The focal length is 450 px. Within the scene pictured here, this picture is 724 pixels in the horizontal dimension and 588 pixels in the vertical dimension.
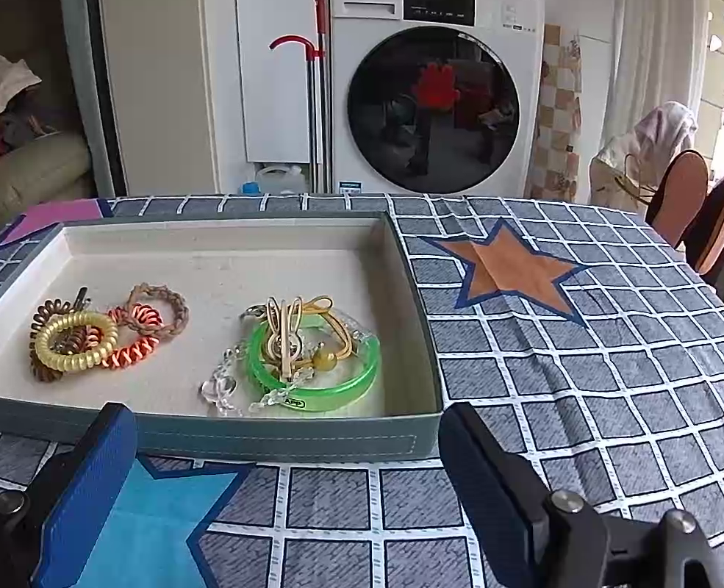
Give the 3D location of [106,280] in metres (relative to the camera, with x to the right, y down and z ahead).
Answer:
(-0.204, -0.011, 0.324)

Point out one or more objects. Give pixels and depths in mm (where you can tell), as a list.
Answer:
- tray (179, 438): 193 mm
- tabletop (554, 377): 264 mm
- green bangle (320, 377)

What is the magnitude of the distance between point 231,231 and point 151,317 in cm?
11.5

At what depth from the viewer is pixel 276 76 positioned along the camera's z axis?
1.18 metres

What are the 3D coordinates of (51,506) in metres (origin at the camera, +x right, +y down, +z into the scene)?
(-0.055, 0.040, 0.061)

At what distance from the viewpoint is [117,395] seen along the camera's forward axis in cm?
22.9

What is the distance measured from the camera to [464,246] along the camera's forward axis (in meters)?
0.40

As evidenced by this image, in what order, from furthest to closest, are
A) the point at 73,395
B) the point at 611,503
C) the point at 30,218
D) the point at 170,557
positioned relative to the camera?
the point at 30,218 > the point at 73,395 > the point at 611,503 > the point at 170,557

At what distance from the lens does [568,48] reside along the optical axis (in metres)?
1.13

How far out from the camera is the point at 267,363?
0.25m

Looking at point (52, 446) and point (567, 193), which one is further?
point (567, 193)

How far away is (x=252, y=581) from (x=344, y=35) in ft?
4.04

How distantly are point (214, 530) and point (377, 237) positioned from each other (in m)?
0.26

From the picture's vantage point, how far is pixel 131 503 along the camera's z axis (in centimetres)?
17.8

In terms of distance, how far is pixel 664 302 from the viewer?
34.5 centimetres

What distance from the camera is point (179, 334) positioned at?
0.28m

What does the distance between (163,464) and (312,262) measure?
203 mm

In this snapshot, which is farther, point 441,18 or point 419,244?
point 441,18
